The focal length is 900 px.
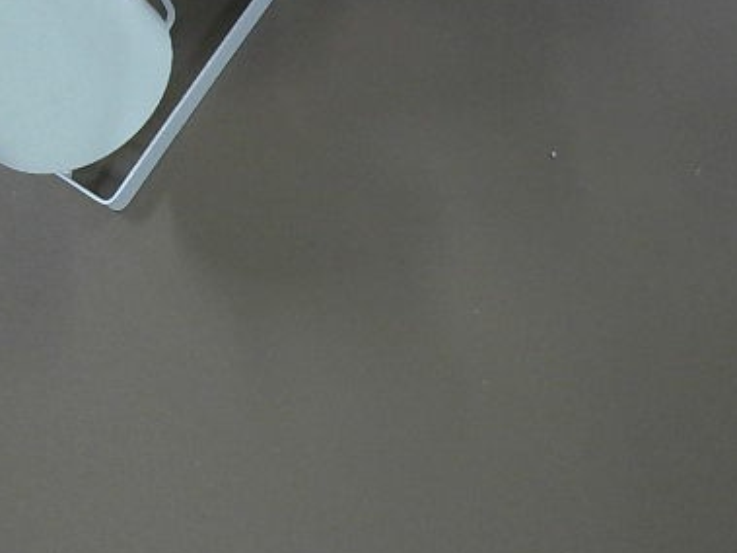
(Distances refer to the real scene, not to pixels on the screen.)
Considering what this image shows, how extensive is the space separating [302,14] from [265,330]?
5.46 inches

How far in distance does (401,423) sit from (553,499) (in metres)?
0.067

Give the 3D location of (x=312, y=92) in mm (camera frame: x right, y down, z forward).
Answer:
(-24, -79, 389)

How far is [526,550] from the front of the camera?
357 millimetres

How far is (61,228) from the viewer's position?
15.36 inches

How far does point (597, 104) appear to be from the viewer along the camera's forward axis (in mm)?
378

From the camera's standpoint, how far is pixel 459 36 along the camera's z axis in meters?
0.386

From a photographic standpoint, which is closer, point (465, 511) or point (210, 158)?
point (465, 511)

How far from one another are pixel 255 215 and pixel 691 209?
0.181 m

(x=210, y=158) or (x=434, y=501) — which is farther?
(x=210, y=158)

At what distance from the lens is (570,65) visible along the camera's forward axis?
14.98 inches

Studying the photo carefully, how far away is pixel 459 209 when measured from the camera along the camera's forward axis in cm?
37.7

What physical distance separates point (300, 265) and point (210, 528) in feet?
0.366

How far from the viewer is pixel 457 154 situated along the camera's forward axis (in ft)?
1.246

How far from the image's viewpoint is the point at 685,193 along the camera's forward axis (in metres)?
0.370

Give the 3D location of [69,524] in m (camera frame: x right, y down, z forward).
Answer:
(-0.121, 0.100, 0.373)

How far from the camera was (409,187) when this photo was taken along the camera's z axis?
380 mm

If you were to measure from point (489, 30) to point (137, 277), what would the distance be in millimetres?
184

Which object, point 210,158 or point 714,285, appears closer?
point 714,285

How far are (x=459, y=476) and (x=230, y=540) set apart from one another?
9.5 cm

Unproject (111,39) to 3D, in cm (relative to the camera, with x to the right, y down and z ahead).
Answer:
(-7.8, -7.2, 27.5)
